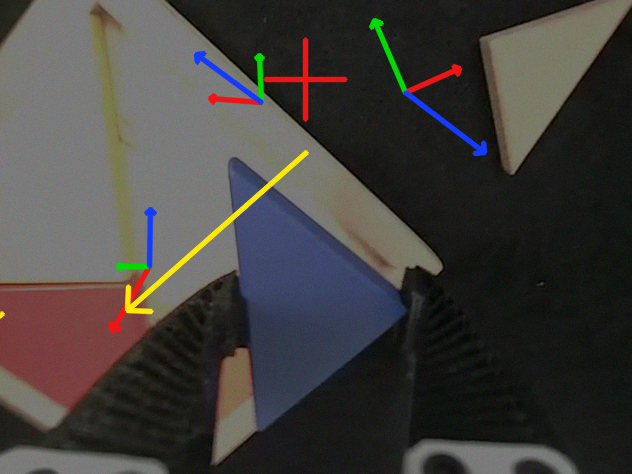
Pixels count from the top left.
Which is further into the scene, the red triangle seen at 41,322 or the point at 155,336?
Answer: red triangle seen at 41,322
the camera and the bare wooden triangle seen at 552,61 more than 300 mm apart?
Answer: nope
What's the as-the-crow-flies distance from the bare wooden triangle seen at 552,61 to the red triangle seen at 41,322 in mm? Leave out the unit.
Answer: 153
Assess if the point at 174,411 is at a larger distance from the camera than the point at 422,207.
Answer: nope
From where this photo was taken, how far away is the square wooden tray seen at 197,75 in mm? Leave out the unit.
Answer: 132
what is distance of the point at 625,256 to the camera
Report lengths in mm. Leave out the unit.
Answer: 162
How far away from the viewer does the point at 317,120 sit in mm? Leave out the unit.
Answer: 143
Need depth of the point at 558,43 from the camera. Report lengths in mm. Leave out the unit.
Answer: 127
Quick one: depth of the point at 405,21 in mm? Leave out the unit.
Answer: 134
